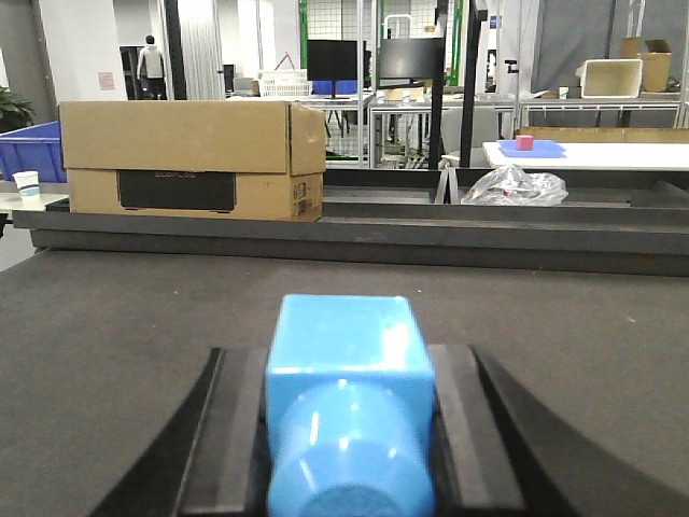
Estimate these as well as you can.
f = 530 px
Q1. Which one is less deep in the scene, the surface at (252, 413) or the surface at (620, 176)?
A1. the surface at (252, 413)

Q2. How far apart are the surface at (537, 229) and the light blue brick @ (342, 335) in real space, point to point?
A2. ~870 millimeters

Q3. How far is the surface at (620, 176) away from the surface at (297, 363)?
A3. ~1922 millimeters

